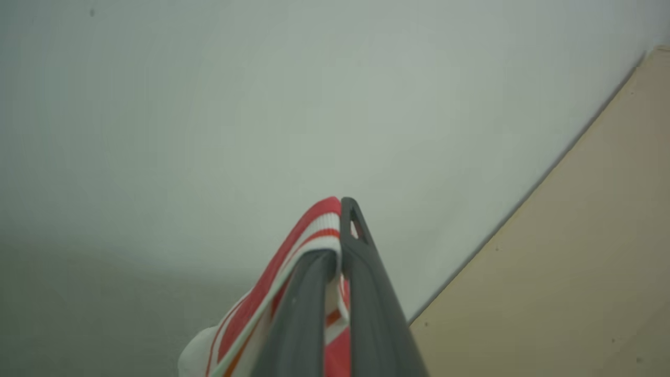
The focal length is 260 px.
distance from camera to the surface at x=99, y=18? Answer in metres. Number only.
0.281

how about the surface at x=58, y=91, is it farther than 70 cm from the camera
No

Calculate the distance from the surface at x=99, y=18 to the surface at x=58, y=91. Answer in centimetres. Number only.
10.7

